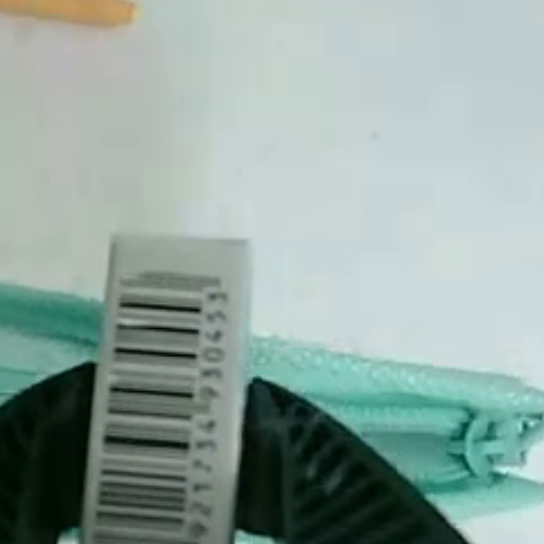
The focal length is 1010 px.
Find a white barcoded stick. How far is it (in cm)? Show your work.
Pixel: (170, 513)
Opposite edges: (82, 503), (232, 518)
Size in pixels = sqrt((232 - 82)^2 + (518 - 503)^2) = 151 px
Actual size: about 1.7 cm
Distance = focal length * actual size / size in pixels = 1010 * 1.7 / 151 = 11.4 cm
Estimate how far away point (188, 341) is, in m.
0.12
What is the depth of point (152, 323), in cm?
12.2
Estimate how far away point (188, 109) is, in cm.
38.0
